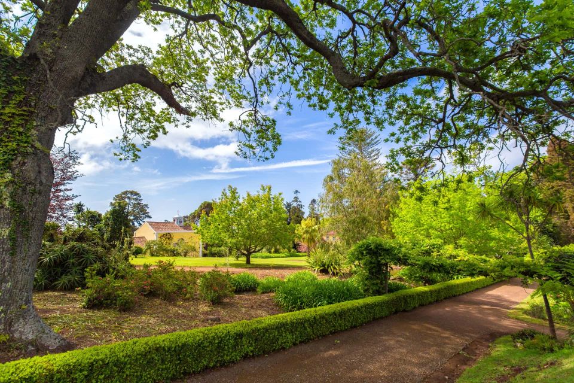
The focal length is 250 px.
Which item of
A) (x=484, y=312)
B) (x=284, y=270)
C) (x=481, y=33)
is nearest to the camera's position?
(x=481, y=33)

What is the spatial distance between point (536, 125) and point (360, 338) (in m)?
5.96

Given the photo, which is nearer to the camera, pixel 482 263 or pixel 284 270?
pixel 482 263

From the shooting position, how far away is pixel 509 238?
10.5 meters

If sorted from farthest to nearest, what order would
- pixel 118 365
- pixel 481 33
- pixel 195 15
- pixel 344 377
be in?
pixel 195 15
pixel 481 33
pixel 344 377
pixel 118 365

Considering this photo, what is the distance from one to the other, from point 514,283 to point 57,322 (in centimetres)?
2116

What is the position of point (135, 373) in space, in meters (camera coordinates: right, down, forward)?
(-2.25, 2.71, 3.69)

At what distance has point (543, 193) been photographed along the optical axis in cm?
668

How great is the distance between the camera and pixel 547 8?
11.7 feet

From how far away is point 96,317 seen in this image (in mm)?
5562

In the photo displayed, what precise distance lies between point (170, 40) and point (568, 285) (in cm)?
1156

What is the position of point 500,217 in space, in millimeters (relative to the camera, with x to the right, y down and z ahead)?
(8749, 1065, 10164)

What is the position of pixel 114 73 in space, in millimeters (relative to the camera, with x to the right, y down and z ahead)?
(-4032, -2760, 5805)

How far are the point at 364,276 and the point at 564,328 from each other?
17.1 ft

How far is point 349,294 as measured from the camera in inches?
314

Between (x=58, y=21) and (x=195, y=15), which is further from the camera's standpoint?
(x=195, y=15)

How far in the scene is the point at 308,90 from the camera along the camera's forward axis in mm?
7871

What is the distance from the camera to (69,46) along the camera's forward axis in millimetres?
4844

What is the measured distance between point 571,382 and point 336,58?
6.38 meters

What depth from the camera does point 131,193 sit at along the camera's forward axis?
175 ft

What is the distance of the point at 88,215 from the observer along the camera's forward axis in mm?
18953

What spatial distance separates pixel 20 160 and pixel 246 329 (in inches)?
194

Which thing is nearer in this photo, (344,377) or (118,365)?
(118,365)
